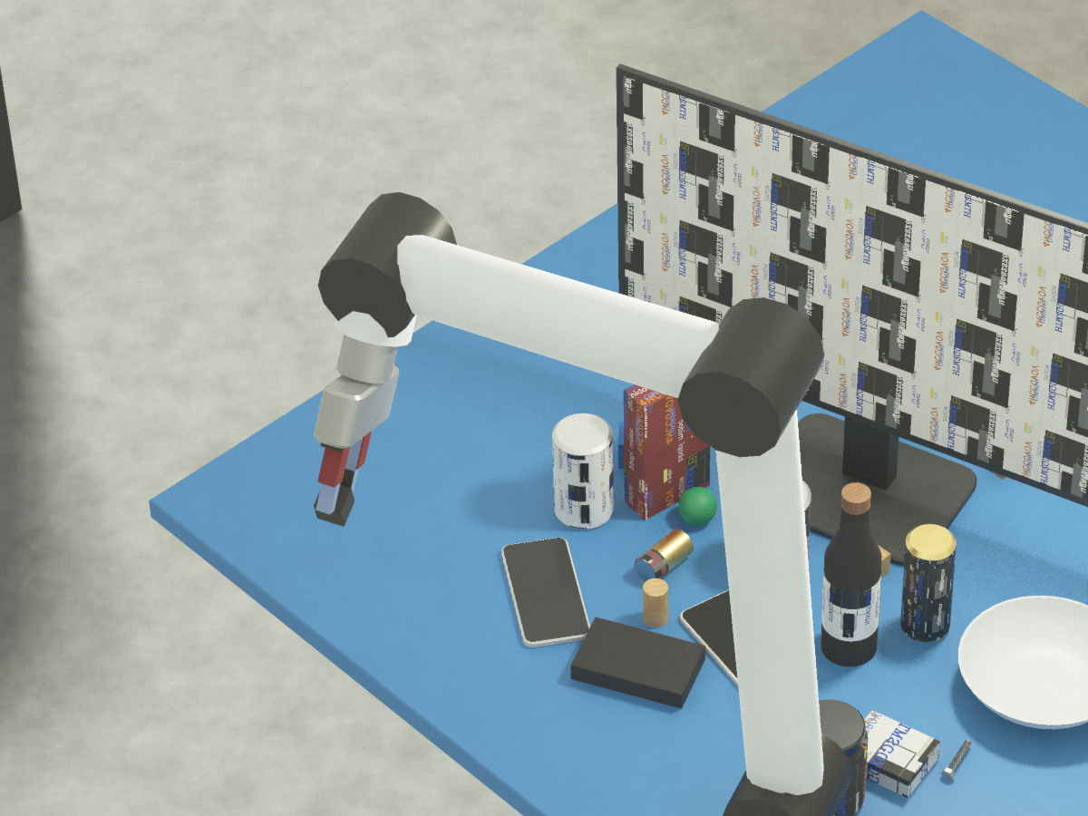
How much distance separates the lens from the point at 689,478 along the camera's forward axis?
4.21m

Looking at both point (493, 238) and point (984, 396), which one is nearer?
point (984, 396)

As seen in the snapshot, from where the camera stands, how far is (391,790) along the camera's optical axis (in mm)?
4916

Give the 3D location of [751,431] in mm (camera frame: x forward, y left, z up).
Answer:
(3348, -183, -20)

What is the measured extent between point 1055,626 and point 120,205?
217.8cm

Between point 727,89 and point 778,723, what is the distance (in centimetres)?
246.6

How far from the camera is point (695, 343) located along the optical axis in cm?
338.3

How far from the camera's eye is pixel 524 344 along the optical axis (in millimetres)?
3526

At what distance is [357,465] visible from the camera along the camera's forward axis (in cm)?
375.5

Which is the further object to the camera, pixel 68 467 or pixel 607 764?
pixel 68 467

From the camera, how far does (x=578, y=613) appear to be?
4088 millimetres

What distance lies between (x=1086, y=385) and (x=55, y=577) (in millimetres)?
1793

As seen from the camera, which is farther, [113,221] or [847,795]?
[113,221]

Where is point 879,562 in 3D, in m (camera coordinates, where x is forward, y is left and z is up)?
(3.950, -0.350, -0.161)

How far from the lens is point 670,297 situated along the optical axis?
4.18m

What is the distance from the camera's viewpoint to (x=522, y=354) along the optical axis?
4402mm

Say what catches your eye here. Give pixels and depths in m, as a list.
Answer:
- bolt (955, 762): 3.919 m
- cylinder (655, 603): 4.054 m

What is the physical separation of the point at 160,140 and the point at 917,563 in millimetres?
2234
